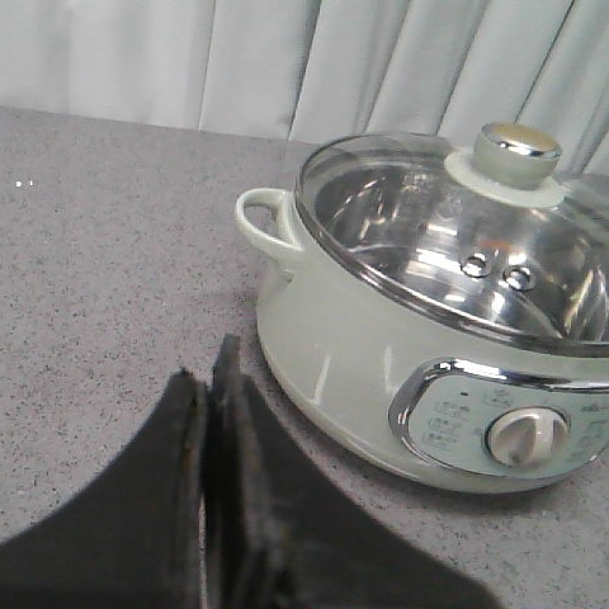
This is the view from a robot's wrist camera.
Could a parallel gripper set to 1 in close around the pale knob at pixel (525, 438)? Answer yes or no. no
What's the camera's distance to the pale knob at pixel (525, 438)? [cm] 31 cm
